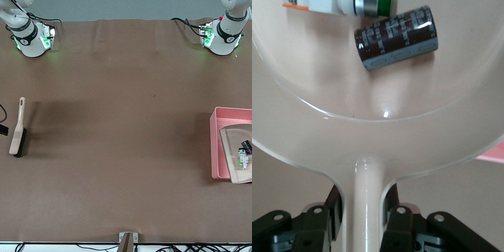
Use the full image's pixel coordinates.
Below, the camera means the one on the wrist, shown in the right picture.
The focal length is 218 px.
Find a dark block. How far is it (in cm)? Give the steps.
Location: (396, 37)
Opposite edges: (358, 50), (435, 26)
Span in the image = sqrt((435 - 358)^2 + (50 - 26)^2) = 81 px
Actual span ≈ 5.9 cm
Depth = focal length * actual span / span in the image = 218 * 5.9 / 81 = 15.9 cm
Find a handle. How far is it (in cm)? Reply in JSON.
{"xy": [365, 201], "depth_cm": 13.0}
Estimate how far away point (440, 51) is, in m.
0.175
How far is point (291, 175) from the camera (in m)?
0.470
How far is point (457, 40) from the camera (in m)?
0.170
